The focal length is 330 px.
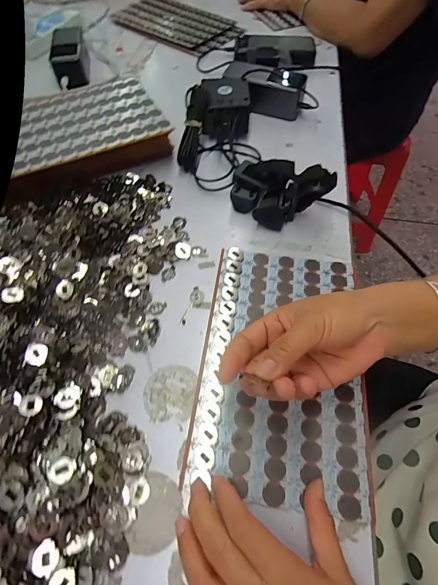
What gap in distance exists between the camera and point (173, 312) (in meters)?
0.355

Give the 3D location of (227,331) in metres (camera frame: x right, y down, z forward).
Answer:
(0.009, 0.040, 0.335)

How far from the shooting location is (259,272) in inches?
14.89

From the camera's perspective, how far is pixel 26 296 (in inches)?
12.13

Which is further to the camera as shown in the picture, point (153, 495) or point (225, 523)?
point (153, 495)

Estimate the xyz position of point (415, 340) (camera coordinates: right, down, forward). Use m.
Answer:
(0.161, 0.039, 0.267)

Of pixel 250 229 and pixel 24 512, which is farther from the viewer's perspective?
pixel 250 229

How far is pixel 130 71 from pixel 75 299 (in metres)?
0.515

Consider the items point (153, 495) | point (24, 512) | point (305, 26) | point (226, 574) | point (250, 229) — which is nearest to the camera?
point (226, 574)

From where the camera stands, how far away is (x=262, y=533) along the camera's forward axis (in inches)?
8.65

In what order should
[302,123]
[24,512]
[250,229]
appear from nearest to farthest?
[24,512] → [250,229] → [302,123]

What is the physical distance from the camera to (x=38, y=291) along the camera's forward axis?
34.0 cm

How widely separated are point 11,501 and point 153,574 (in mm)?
118

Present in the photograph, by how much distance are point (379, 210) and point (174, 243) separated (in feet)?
4.553

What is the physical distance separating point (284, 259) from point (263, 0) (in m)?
0.732

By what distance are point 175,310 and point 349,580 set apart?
0.258 metres

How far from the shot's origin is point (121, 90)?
47.4 centimetres

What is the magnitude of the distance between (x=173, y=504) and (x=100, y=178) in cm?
41.3

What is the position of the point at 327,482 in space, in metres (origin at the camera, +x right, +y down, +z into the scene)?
(0.090, 0.158, 0.272)

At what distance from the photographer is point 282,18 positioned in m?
0.737

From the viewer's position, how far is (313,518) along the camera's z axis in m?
0.245

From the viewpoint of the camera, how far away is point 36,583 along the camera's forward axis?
22.1 centimetres

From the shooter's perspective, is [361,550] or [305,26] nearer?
[361,550]
